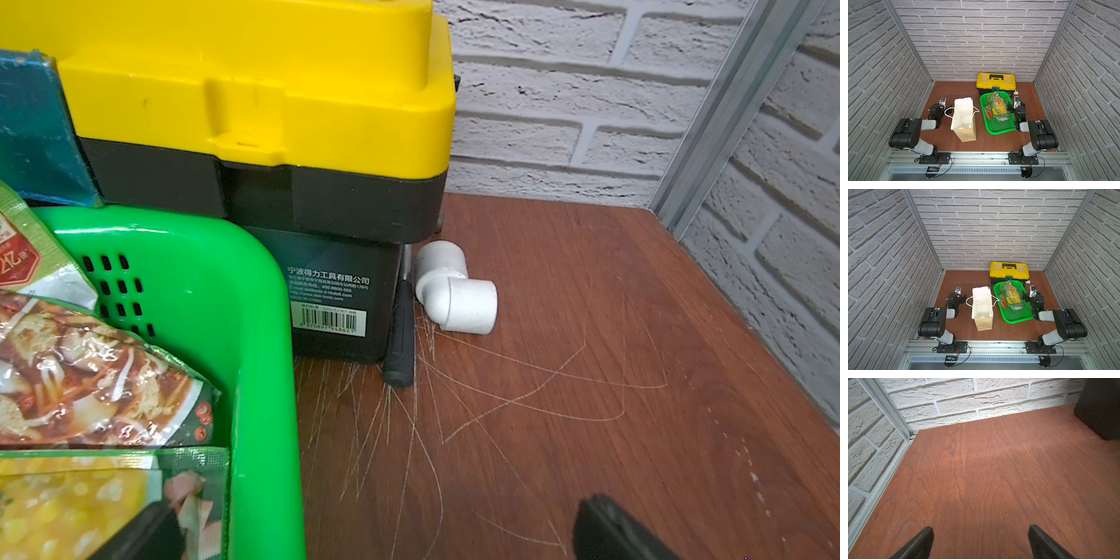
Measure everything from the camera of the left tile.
Question: What left-right and up-down translation of the end effector aligns it with the yellow toolbox seen at <166, 69>, leaving depth alone?
Answer: 7.6 cm to the left, then 8.7 cm up.

Question: Does the extended centerline of the gripper come within 2 cm of the slim black rod seen at <402, 333>? True or false?
Answer: False.

Question: After going 30 cm forward, am I still short of the white pipe elbow seen at <453, 288>? True or false?
Answer: False.

Question: What's the straight-line gap from fingertip to the condiment packets seen at <0, 367>?
Answer: 16.3 cm.

